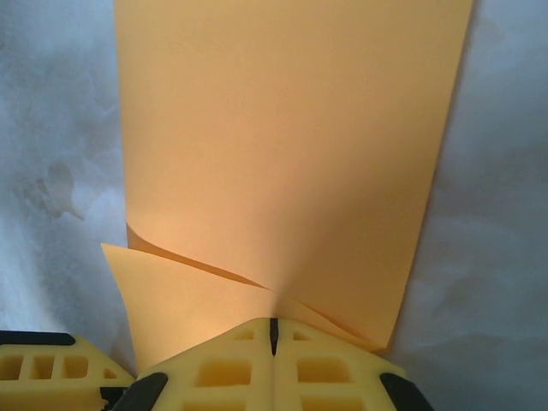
Give the depth of the spot at pixel (418,119) relative to the camera.

Around 64 millimetres.

Estimate depth: the spot at pixel (56,92).

Around 141 millimetres.

is the orange paper at (291,145) further away than 40 millimetres from cam

Yes.

I'd like to know the distance between the orange paper at (291,145) and the counter at (497,258).

Around 48 millimetres.

Going by depth from the camera, is the spot at pixel (294,183) the nearer one relative to the counter at (497,258)?

No.

